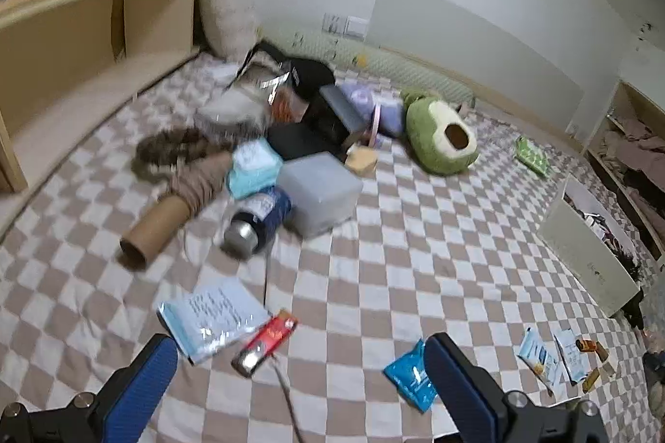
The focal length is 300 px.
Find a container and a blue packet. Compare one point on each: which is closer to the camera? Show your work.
Container: at (324, 191), depth: about 36.9 cm
Blue packet: at (407, 371), depth: about 28.2 cm
Comparison: 28.2 < 36.9
Answer: blue packet
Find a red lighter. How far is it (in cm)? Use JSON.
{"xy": [283, 322], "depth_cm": 29.7}
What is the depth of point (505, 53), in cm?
83.0
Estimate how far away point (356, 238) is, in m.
0.418
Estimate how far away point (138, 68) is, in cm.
63.3
